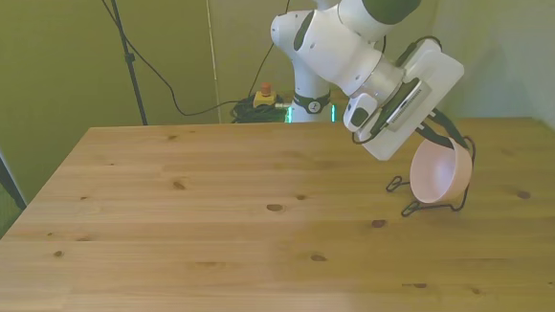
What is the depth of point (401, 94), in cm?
60.1
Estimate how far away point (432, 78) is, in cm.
59.8
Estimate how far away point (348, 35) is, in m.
0.586
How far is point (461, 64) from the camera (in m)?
0.588
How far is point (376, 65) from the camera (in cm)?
58.9
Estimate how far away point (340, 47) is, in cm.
57.8
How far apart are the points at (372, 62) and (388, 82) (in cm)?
4.0
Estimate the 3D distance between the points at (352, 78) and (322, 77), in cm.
4.8
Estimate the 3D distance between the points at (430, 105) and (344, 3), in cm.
21.6
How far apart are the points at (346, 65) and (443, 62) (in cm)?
15.2
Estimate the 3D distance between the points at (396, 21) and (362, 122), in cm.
16.1
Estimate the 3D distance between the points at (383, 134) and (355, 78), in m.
0.114
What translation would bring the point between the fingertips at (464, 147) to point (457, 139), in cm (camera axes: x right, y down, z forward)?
-1.9, -1.4, -1.4
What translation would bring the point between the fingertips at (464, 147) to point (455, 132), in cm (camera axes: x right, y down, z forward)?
-2.5, -2.5, -1.7
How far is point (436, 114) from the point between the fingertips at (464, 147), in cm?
8.3
